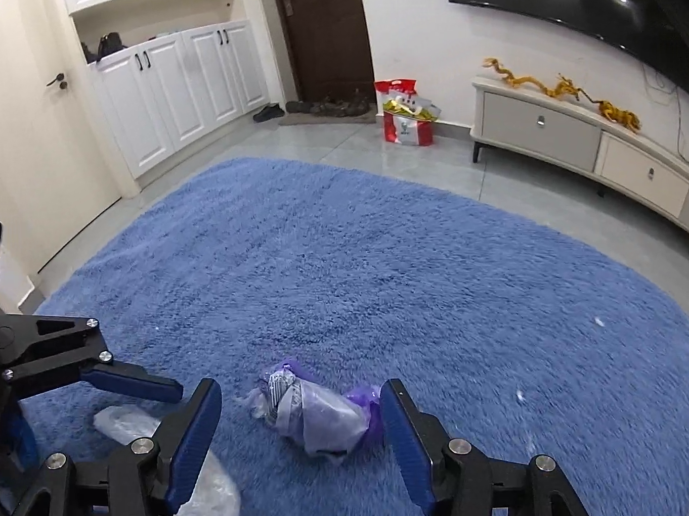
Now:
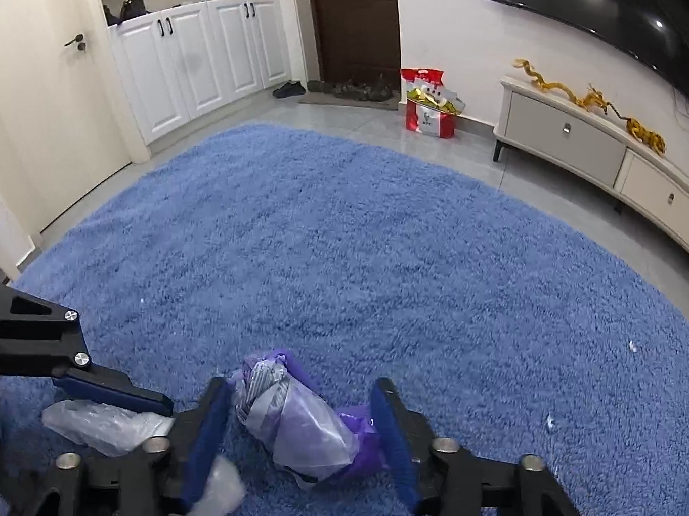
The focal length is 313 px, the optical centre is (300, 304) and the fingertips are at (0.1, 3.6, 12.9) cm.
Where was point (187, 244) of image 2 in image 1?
[192, 276]
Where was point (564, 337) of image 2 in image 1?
[528, 322]
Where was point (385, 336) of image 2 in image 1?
[367, 338]
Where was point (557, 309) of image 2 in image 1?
[520, 297]
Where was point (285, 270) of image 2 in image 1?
[279, 291]
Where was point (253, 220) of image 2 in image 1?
[247, 250]
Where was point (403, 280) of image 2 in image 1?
[380, 289]
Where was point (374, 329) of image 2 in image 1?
[357, 333]
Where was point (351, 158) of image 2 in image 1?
[329, 184]
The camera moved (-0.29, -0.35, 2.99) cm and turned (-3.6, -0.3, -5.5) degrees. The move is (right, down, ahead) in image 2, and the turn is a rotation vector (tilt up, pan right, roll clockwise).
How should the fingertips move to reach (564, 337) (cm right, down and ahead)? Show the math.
Match in image 1: (528, 322)
Lens distortion: too large to triangulate
Estimated depth ≈ 12.0 cm
Right of the camera ≈ 13.9 cm
Down from the camera ≈ 1.7 cm
Offset = (right, down, depth) - fingertips = (13.9, 1.7, 12.0) - (0.1, 3.6, 12.9) = (13.8, -1.9, -0.9) cm
Would closing now pinch that exact spot? no
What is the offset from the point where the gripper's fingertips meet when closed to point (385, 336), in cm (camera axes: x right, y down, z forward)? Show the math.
Match in image 1: (367, 338)
Lens distortion: too large to triangulate
Estimated depth ≈ 14.0 cm
Right of the camera = (x - centre x) · depth / focal length = (385 - 300) · 14.0 / 313 = 3.8 cm
Down from the camera = (y - centre y) · depth / focal length = (336 - 304) · 14.0 / 313 = 1.4 cm
Offset = (right, down, depth) - fingertips = (3.8, 1.4, 14.0) - (0.1, 3.6, 12.9) = (3.7, -2.2, 1.1) cm
Would closing now pinch that exact spot? no
